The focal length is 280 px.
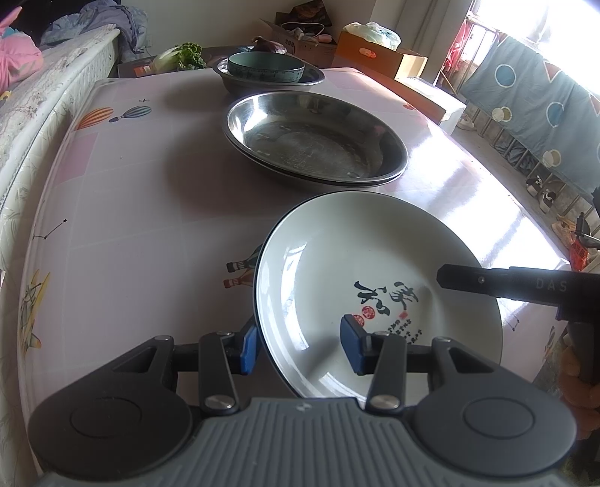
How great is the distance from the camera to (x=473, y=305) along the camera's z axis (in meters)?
0.18

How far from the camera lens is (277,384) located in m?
0.15

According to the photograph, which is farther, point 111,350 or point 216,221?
point 216,221

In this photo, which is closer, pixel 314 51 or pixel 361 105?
pixel 361 105

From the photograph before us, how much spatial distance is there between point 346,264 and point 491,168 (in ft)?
6.89

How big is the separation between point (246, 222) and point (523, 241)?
37.1cm

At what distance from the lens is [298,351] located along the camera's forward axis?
15.5 cm

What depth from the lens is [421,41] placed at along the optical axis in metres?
1.15

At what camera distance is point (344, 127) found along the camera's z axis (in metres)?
0.33

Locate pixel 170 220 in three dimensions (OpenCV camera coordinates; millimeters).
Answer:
(-106, -28, 207)

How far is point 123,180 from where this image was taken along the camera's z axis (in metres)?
0.22

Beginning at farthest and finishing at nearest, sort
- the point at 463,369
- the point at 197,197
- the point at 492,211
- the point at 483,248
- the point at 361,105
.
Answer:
the point at 361,105
the point at 492,211
the point at 483,248
the point at 197,197
the point at 463,369

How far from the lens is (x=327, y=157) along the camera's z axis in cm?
29.5

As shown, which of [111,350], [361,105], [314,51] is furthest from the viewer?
[314,51]

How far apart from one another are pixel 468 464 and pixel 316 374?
11.5 centimetres

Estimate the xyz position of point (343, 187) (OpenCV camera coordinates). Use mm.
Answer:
(34, -56, 223)

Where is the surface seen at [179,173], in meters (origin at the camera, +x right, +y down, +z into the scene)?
(-0.116, -0.078, 0.241)

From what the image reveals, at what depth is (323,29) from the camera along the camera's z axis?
1.23 m

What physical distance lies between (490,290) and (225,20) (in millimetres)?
1987

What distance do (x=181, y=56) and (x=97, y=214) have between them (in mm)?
483

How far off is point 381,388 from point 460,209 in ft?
1.01

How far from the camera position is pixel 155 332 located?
0.507 feet

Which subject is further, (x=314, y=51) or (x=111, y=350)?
(x=314, y=51)
